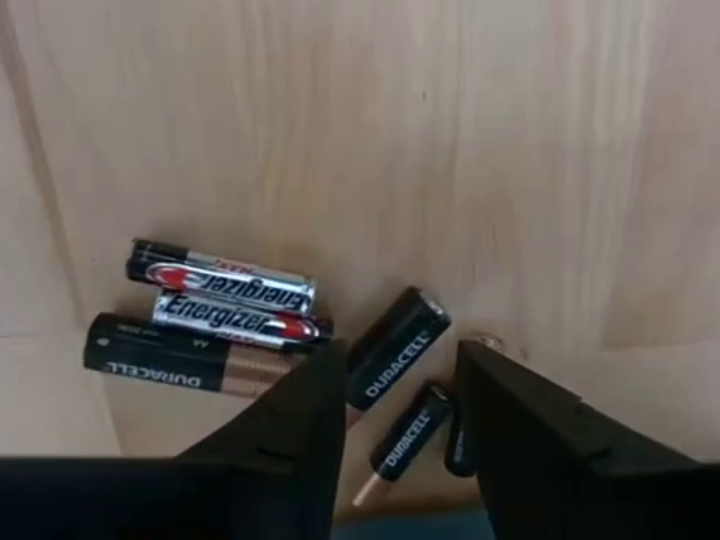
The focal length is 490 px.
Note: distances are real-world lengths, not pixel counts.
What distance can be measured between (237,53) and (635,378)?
14.1 cm

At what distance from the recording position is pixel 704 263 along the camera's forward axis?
0.134 m

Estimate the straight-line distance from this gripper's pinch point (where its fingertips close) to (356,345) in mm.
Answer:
22

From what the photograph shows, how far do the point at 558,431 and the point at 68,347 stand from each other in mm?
118

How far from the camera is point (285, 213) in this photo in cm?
11.7

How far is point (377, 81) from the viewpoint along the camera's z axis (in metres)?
0.109

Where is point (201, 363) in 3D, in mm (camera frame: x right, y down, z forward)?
(-38, 23, 117)

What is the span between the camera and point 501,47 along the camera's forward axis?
0.109 meters

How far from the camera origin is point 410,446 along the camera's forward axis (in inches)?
5.44

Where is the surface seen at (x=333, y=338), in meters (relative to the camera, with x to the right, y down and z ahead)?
(-0.007, 0.018, 0.130)

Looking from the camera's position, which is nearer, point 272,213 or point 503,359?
point 503,359

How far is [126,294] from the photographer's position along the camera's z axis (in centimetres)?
12.0

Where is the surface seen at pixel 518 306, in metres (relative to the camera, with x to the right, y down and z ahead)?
(0.043, 0.010, 0.133)

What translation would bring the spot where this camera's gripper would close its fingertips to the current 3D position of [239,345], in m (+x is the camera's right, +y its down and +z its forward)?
(-0.040, 0.000, 0.011)

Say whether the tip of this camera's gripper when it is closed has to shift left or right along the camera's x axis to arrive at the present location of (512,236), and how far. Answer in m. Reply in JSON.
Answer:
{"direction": "right", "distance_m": 0.029}

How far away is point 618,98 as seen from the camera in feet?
0.378

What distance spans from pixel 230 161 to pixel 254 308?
0.035 meters

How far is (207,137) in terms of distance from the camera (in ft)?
0.358

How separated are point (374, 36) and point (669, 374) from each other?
0.130 meters

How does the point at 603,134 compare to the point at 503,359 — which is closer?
the point at 503,359

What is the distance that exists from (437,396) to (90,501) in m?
0.110

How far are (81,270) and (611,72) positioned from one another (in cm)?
13.5

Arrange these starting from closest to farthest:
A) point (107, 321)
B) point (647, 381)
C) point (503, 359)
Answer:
1. point (503, 359)
2. point (107, 321)
3. point (647, 381)

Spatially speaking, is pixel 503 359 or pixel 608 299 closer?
pixel 503 359

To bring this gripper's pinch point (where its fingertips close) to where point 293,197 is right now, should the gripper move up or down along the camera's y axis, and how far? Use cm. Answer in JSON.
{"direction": "up", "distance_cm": 3.6}

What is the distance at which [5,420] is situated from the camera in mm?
129

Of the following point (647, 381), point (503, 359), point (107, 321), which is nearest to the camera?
point (503, 359)
